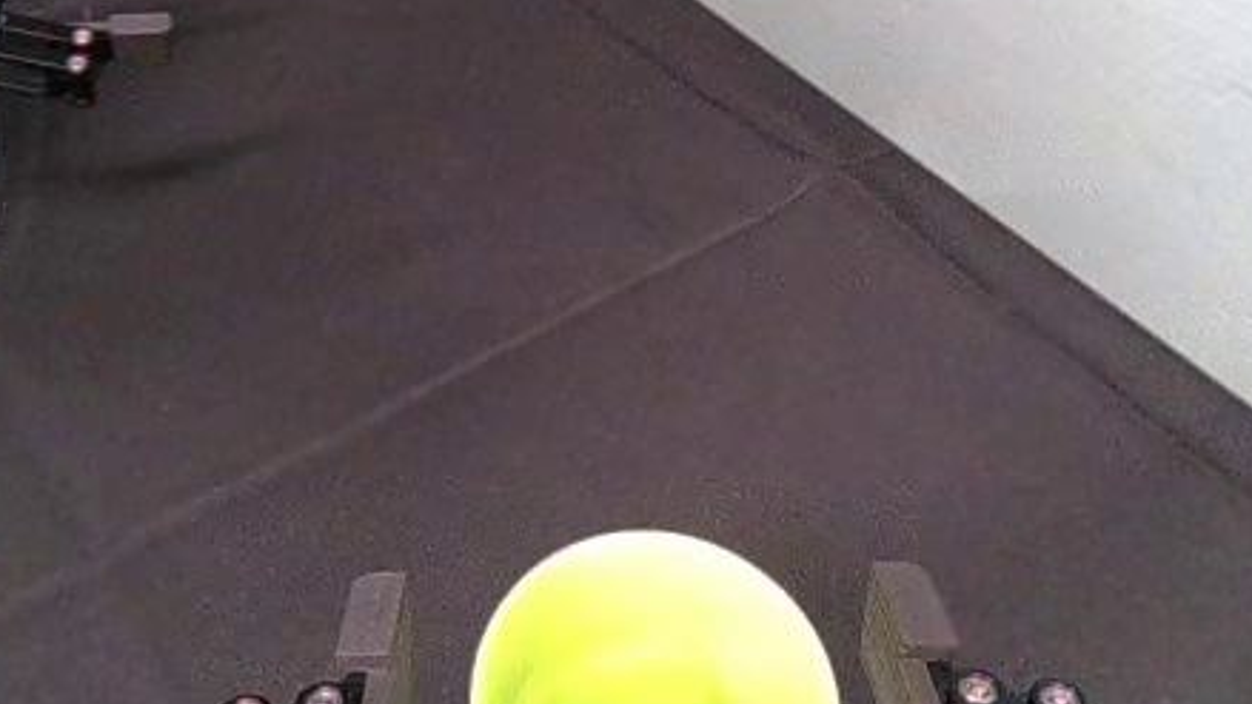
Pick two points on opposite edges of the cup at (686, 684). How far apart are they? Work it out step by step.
True span ≈ 6.6 cm
Endpoints: (471, 692), (833, 680)
Apparent span = √((833 - 471)² + (692 - 680)²) = 362 px
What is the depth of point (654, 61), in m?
0.510
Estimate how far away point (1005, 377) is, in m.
0.386
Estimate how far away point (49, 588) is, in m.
0.311
